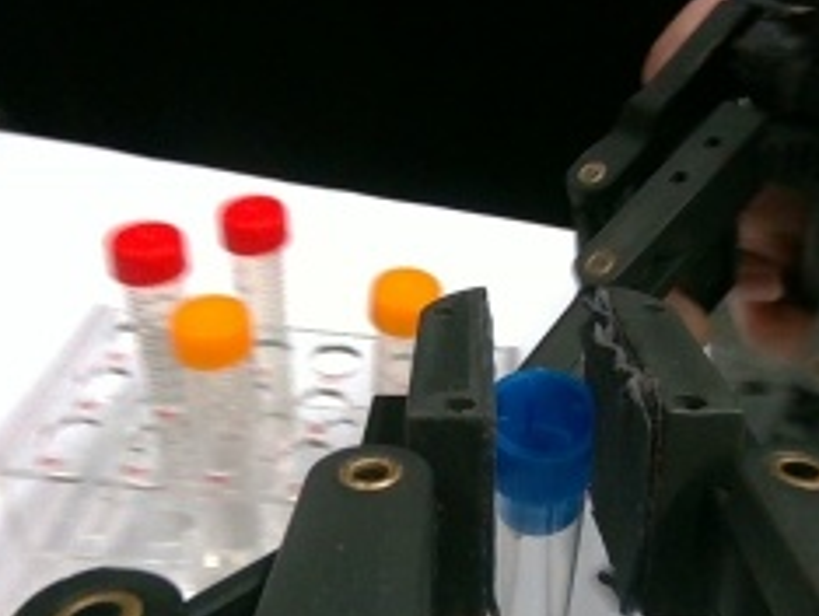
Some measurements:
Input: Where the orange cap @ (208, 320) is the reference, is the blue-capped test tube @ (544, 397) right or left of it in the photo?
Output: right
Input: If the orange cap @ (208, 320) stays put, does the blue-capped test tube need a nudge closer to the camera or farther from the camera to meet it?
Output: farther
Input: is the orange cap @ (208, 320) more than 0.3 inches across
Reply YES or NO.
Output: YES
